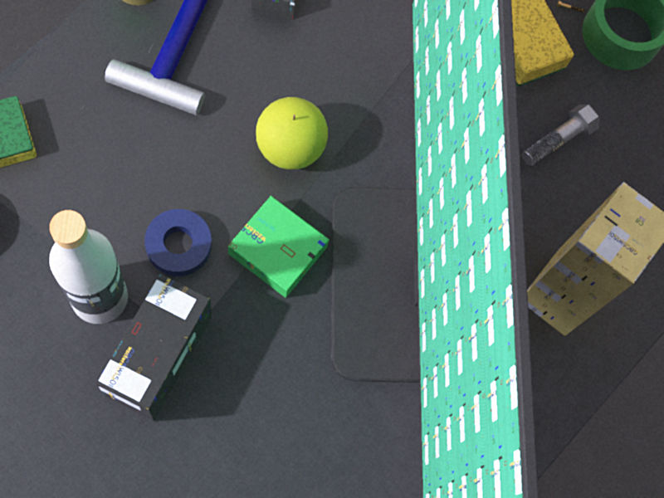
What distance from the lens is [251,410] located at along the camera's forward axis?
1.109m

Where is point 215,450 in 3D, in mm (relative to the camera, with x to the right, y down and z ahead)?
(-121, 209, 1093)

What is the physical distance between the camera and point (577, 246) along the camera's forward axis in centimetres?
98.1

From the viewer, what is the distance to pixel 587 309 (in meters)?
1.072

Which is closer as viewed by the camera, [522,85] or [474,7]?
[474,7]

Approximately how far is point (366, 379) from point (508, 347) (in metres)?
0.433

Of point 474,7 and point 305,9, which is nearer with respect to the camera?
point 474,7

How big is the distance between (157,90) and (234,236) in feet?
0.618

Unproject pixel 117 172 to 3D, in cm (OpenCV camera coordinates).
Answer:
(-23.9, -8.6, 117.6)

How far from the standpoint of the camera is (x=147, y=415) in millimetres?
1074

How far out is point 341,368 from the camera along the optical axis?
1.121 meters

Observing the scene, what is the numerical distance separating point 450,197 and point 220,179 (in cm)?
35.2

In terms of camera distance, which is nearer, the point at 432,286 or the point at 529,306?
the point at 432,286

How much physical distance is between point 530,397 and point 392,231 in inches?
20.49

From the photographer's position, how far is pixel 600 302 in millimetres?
1040

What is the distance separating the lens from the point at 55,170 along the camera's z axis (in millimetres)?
1171

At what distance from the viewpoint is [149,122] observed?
3.931 feet
